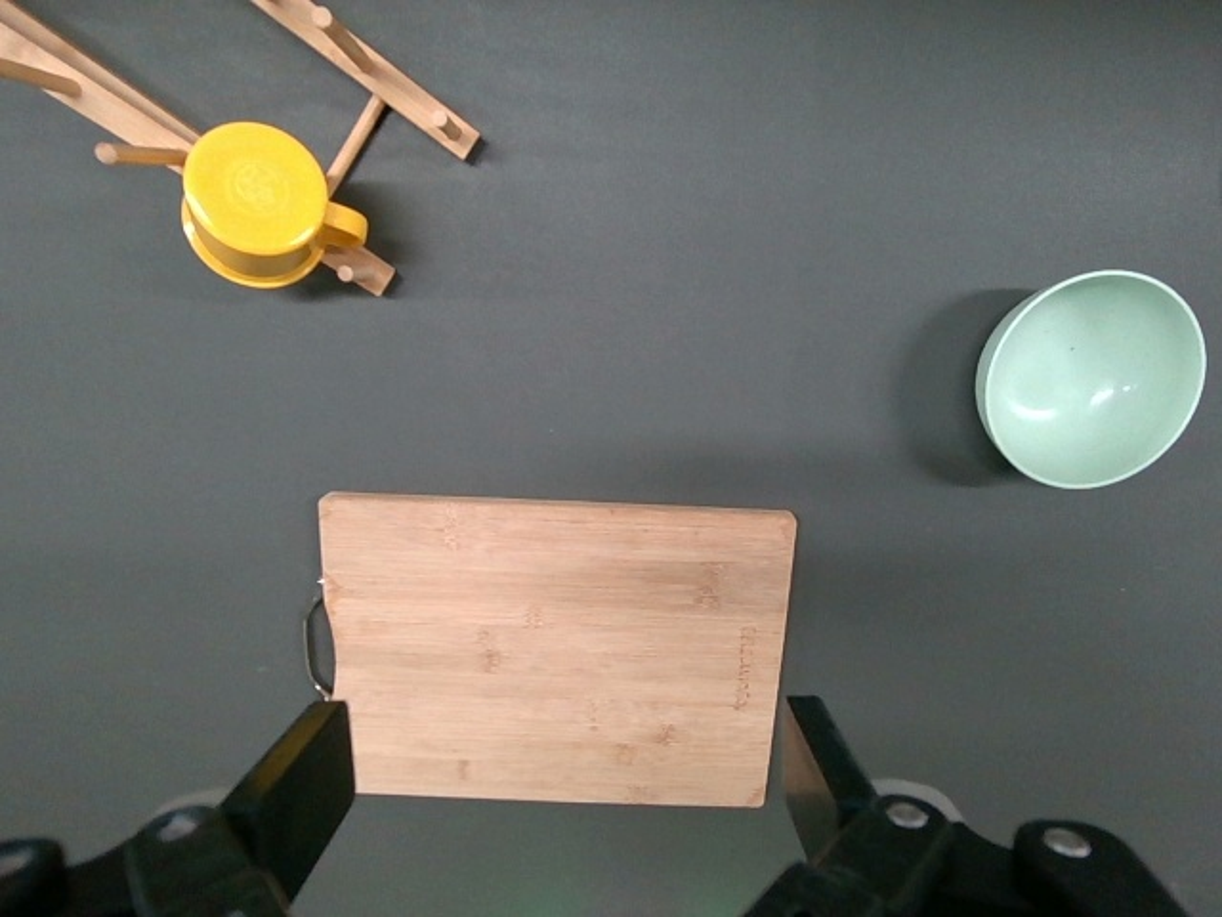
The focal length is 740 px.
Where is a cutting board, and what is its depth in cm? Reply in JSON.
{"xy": [537, 650], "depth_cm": 53.9}
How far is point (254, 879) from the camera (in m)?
0.087
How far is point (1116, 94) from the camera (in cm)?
45.9
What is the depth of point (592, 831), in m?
0.589
